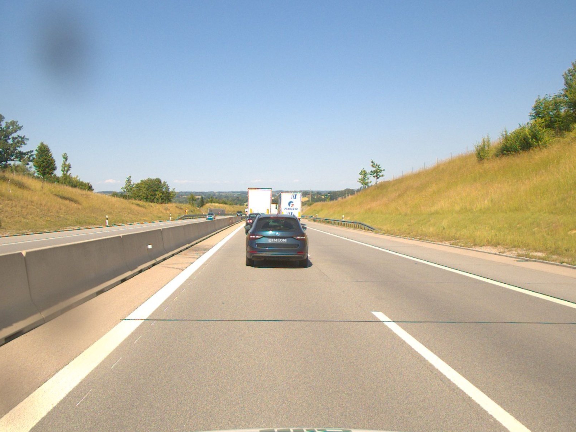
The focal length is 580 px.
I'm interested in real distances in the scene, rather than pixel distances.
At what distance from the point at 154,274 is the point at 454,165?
53.9 metres

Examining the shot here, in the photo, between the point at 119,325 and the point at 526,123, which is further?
the point at 526,123

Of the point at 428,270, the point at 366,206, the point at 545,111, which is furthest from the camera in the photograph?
the point at 366,206

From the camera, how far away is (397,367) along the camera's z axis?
19.4 feet

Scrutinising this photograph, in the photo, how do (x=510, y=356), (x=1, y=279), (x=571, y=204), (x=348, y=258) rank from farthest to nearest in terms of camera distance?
(x=571, y=204) > (x=348, y=258) > (x=1, y=279) > (x=510, y=356)

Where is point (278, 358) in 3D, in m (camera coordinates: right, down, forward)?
(-0.10, 1.43, 6.13)

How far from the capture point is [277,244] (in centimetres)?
1459

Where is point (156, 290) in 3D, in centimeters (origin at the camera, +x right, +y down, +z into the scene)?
(-253, 137, 1117)

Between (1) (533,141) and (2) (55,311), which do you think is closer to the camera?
(2) (55,311)

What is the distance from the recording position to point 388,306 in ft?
31.7

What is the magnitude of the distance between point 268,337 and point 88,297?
4.65 m

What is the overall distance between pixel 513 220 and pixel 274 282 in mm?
20481

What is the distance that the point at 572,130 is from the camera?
3980 cm

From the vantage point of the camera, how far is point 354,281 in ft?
43.0

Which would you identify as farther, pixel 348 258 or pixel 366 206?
pixel 366 206

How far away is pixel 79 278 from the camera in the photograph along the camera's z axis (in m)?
10.4

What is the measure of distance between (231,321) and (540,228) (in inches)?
811

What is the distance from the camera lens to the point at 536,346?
273 inches

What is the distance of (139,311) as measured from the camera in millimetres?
8846

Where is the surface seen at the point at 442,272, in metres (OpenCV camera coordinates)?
(4.09, 1.42, 15.48)

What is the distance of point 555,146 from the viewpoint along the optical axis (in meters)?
37.7

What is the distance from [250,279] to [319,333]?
5.93 m

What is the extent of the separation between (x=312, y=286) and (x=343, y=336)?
4825 mm
